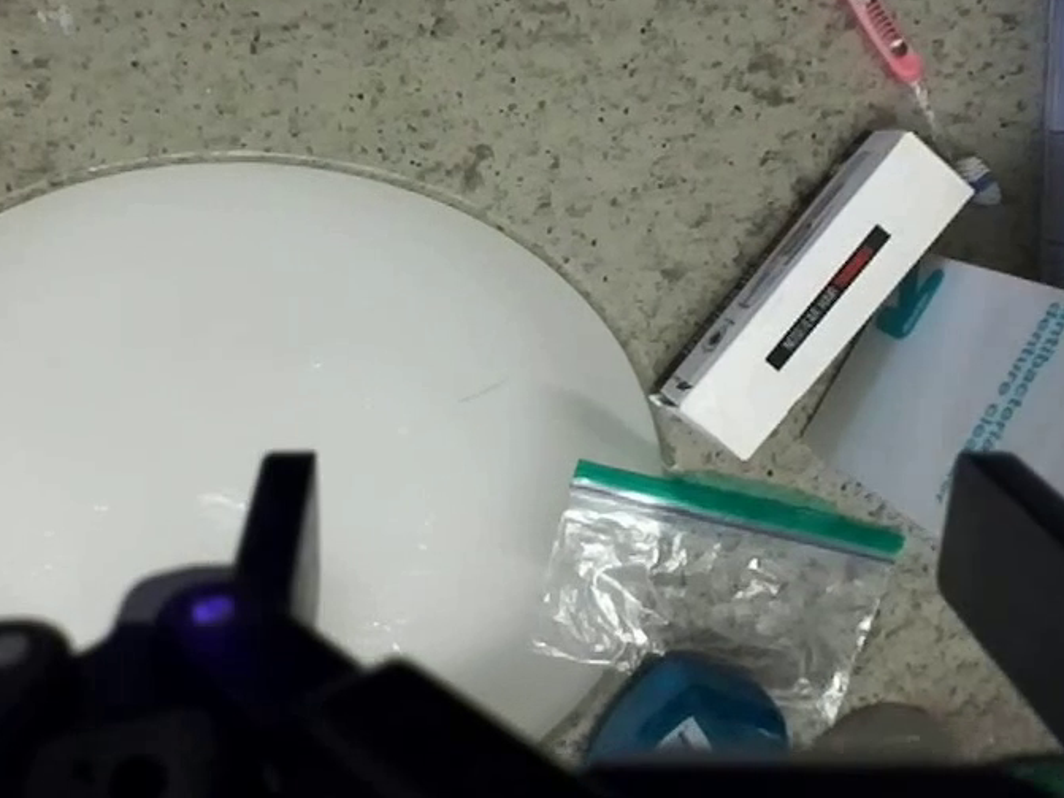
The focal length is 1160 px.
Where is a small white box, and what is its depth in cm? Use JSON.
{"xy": [882, 211], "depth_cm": 51.0}
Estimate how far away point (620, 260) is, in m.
0.55
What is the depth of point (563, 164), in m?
0.53
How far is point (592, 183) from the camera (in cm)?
53.6
